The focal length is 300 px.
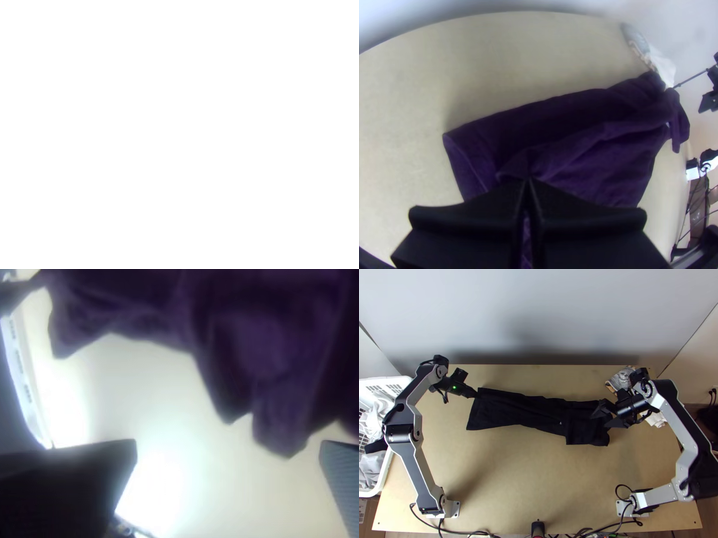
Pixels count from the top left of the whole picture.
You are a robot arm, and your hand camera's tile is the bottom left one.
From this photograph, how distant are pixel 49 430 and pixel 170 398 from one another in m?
0.630

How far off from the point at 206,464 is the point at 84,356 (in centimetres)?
28.9

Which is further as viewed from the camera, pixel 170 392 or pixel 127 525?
pixel 127 525

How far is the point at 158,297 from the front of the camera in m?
0.271

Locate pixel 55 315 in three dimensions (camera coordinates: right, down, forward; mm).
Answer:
(-222, -145, 471)

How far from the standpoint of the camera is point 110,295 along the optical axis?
12.25 inches

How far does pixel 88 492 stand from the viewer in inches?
3.18

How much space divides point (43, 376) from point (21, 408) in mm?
506

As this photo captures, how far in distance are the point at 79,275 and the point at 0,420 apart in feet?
4.574

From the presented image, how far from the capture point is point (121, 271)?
0.983 feet

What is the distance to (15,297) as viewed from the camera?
464mm

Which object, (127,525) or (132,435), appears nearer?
(132,435)

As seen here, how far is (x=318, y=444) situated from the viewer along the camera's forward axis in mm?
245

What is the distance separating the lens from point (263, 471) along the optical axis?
0.302 metres

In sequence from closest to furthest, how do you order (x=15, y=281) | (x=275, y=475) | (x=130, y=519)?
(x=275, y=475) → (x=15, y=281) → (x=130, y=519)

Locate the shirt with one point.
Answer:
(334,288)

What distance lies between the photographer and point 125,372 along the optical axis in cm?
42.1

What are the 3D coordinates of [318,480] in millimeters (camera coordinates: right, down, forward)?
(130, 78, 257)
